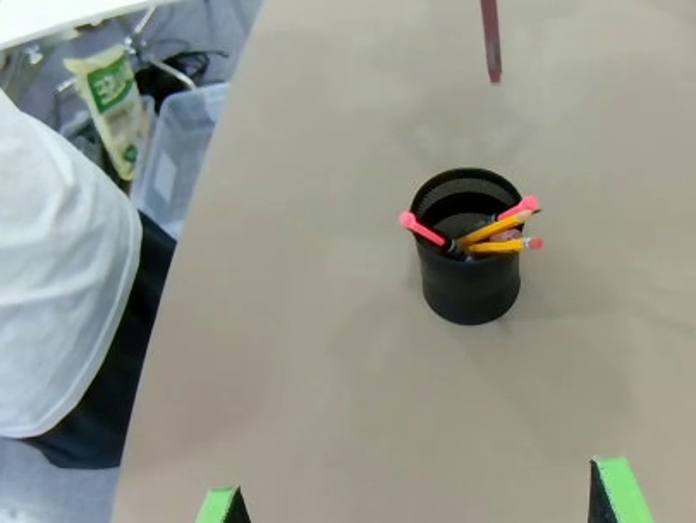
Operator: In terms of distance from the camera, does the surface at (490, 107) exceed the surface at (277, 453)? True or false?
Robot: true
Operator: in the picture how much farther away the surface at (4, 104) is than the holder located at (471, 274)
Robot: 15.1 cm
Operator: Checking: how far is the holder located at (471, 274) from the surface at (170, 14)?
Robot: 256.1 cm
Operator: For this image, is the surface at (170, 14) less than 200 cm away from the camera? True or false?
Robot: false
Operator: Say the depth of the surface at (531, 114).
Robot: 60.0 cm
